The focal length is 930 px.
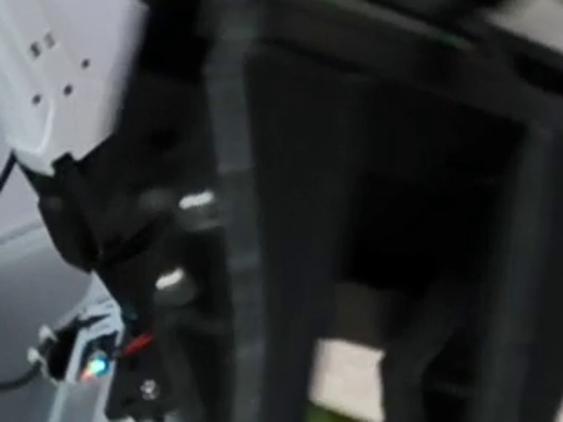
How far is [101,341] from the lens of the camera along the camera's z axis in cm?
64.1

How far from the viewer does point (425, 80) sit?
0.140 metres

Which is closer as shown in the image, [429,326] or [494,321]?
[494,321]

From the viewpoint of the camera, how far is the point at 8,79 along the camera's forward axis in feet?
1.582

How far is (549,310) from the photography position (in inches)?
5.12

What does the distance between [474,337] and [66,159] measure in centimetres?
39.3

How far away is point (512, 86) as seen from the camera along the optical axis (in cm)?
14.8

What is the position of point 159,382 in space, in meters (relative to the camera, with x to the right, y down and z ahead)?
(-0.074, 0.102, 0.549)

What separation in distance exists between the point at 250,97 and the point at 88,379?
20.01 inches

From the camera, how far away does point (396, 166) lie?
0.488 feet

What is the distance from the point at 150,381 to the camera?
55.4cm

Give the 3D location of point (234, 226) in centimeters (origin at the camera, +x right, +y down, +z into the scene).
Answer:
(-0.6, 0.2, 12.6)

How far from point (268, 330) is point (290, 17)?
0.050 metres

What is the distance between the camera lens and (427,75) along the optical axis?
14.2cm

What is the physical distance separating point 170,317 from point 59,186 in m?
0.370

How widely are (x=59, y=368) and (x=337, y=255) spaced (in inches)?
21.46

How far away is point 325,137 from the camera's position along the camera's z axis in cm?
13.1

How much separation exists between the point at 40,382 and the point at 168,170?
1.622ft

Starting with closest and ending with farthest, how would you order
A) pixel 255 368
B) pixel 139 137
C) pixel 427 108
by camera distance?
pixel 255 368 < pixel 427 108 < pixel 139 137

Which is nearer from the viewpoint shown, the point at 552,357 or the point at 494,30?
the point at 552,357

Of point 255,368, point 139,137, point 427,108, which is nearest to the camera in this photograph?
point 255,368

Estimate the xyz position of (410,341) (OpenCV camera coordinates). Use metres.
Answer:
(0.024, 0.024, 0.169)
